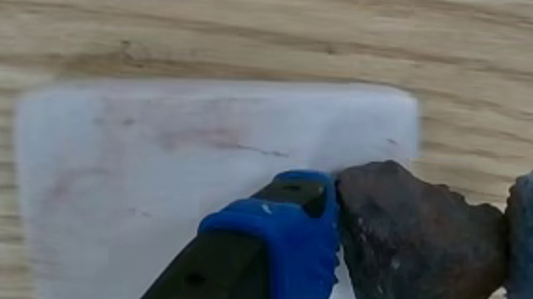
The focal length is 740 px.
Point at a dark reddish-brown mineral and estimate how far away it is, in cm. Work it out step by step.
Position in the image: (426, 252)
Opposite edges: (342, 241), (505, 241)
Apparent size = 505 - 342 = 163 px
Actual size: about 2.9 cm
Distance = focal length * actual size / apparent size = 740 * 2.9 / 163 = 13.2 cm
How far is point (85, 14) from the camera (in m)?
0.12
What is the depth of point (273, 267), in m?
0.11
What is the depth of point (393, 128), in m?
0.12
